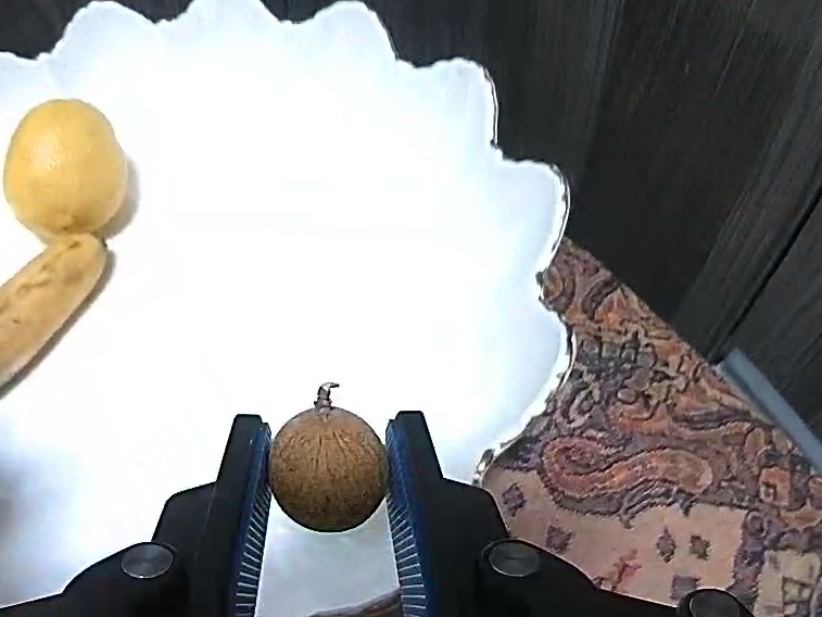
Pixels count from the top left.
Is the small tan fruit @ (325, 457)'s width bigger than 1 cm? Answer yes or no.
Yes.
Say how far the white scalloped bowl @ (330, 217) is from the small tan fruit @ (325, 457). Reply in plain English.
The straight-line distance between the white scalloped bowl @ (330, 217) and the small tan fruit @ (325, 457) is 17.6 cm.
How far does the camera sit from the white scalloped bowl @ (330, 217)? Reply in plain English.
Along the camera's viewing axis, the white scalloped bowl @ (330, 217) is 27.6 cm out.
